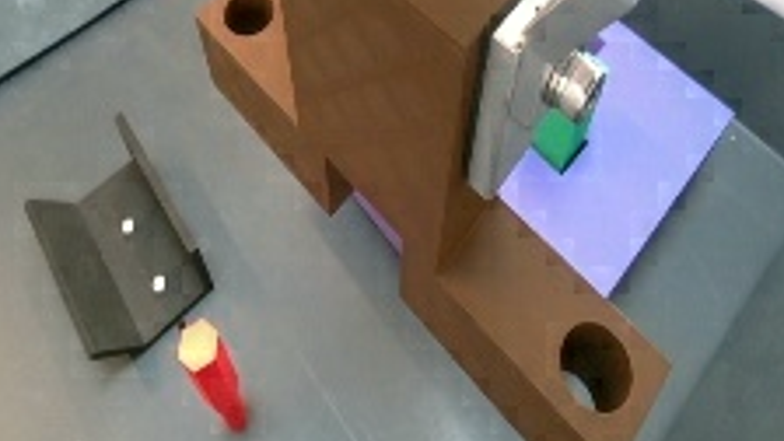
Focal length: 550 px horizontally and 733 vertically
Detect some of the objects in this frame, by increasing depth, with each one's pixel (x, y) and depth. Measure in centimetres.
red hexagonal peg: [204, 351]; 28.8 cm
green block: [554, 134]; 37.6 cm
purple square plate: [652, 127]; 40.3 cm
black angled bracket: [124, 260]; 41.7 cm

